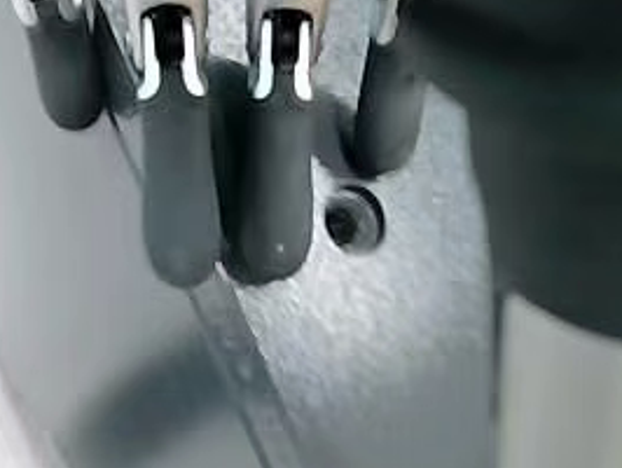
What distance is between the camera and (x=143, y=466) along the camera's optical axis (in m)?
0.217

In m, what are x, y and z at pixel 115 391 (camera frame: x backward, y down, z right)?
(-0.219, 0.049, -0.061)

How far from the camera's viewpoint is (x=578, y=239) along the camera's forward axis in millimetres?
62

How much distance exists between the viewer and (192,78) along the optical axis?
0.121 meters

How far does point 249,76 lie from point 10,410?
44.9cm

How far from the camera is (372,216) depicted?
0.449 ft

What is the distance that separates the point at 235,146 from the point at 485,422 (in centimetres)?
6.6

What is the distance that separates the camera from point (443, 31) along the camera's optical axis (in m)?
0.064

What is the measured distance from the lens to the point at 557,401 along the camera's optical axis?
0.071 metres

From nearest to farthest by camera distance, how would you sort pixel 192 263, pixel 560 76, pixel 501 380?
1. pixel 560 76
2. pixel 501 380
3. pixel 192 263

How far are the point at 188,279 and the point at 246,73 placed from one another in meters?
0.037

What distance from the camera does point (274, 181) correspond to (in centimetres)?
12.3

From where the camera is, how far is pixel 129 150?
14.5 centimetres

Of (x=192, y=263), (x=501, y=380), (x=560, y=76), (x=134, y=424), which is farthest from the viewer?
(x=134, y=424)

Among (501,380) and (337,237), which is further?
(337,237)

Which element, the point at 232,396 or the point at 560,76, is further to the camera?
the point at 232,396

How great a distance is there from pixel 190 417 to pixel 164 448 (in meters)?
0.036

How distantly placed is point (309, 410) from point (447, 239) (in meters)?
0.041

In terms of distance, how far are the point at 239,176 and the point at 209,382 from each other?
4.4cm

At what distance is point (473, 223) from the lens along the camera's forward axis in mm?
141

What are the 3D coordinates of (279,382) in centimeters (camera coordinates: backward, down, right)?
(-12.7, 2.6, -0.6)

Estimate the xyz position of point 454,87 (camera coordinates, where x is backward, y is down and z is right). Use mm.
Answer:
(-66, -12, 12)

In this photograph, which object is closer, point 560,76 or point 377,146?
point 560,76
